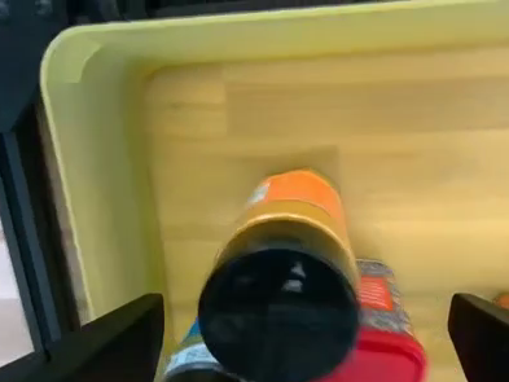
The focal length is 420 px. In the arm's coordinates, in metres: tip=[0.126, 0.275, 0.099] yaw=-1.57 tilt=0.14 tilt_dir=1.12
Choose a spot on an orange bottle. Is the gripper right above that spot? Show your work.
Orange bottle: pixel (281, 277)
Going straight down, the gripper lands at: (310, 310)
Error right in the image ~ -0.008 m
Error up in the image ~ 0.009 m
Image right, in the arm's axes = (cos(yaw), sin(yaw)) = (cos(-1.57), sin(-1.57)) = (0.001, -1.000)
Image up, in the arm's axes = (-sin(yaw), cos(yaw)) = (1.000, 0.001)
Move = error right * image right + error up * image up = -0.008 * (0.001, -1.000) + 0.009 * (1.000, 0.001) = (0.009, 0.008) m
New position = tip + move = (0.126, 0.275) + (0.009, 0.008) = (0.135, 0.283) m
Length of the move = sqrt(0.009**2 + 0.008**2) = 0.012 m
Lined up (within 0.02 m)? 0.012 < 0.02, so yes
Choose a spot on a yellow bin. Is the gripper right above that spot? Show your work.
Yellow bin: pixel (101, 170)
Going straight down, the gripper lands at: (310, 310)
Error right in the image ~ -0.092 m
Error up in the image ~ 0.027 m
Image right, in the arm's axes = (cos(yaw), sin(yaw)) = (cos(-1.57), sin(-1.57)) = (0.001, -1.000)
Image up, in the arm's axes = (-sin(yaw), cos(yaw)) = (1.000, 0.001)
Move = error right * image right + error up * image up = -0.092 * (0.001, -1.000) + 0.027 * (1.000, 0.001) = (0.027, 0.092) m
New position = tip + move = (0.126, 0.275) + (0.027, 0.092) = (0.153, 0.367) m
Length of the move = sqrt(0.027**2 + 0.092**2) = 0.096 m
Lined up (within 0.02 m)? 0.096 >= 0.02, so no
